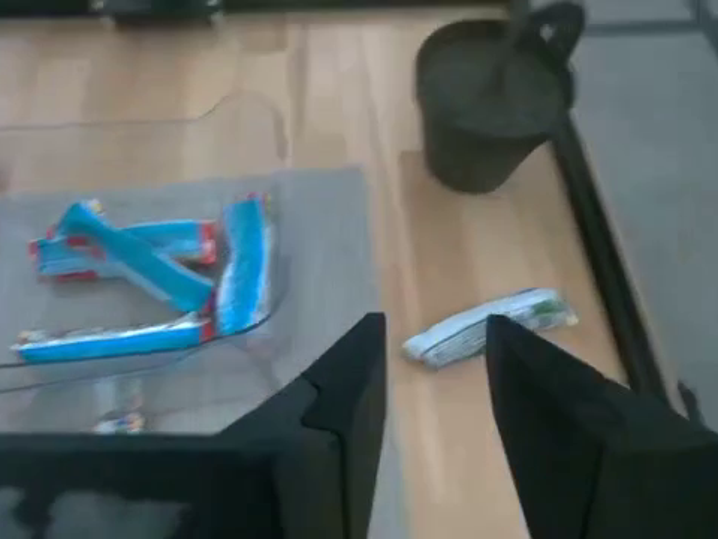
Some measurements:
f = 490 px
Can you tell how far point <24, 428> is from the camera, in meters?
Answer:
Roughly 0.330 m.
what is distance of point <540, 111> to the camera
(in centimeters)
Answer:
Roughly 33.2 cm.
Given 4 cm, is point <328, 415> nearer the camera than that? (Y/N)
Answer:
N.
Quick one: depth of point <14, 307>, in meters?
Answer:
Roughly 0.368 m.
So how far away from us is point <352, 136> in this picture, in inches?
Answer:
Roughly 17.2 in.
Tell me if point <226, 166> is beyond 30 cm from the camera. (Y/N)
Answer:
Y.
